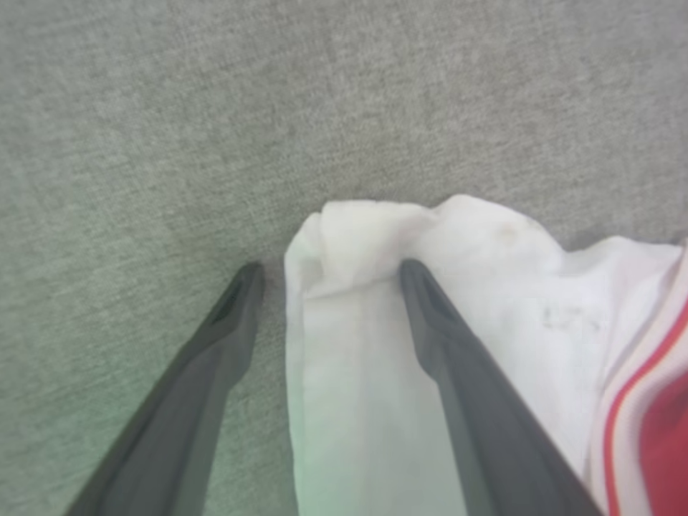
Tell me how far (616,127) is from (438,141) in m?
0.05

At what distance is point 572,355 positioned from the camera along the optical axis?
0.320 feet

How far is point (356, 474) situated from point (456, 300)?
0.06 metres

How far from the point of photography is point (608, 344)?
3.92 inches

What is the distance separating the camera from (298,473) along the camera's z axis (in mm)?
100

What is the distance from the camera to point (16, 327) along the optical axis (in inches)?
3.28

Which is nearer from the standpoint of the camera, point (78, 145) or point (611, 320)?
point (78, 145)

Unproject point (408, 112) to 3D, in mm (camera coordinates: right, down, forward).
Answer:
(16, -36, 86)

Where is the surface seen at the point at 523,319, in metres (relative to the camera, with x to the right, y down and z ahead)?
(0.050, 0.017, 0.097)

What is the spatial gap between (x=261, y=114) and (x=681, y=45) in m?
0.12

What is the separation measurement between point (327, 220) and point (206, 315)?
36 mm

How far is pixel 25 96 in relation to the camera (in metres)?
0.07

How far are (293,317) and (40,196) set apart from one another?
65 millimetres

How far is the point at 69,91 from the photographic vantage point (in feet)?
0.25

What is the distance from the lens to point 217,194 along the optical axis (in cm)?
8.4

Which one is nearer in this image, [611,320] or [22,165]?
[22,165]

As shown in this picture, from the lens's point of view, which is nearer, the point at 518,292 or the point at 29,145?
the point at 29,145

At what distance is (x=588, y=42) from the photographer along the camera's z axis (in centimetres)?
8.9

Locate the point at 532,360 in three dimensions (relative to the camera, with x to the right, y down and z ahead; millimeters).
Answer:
(53, 29, 98)

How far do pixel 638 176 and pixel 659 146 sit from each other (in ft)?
0.04

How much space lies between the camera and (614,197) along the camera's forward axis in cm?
9.9
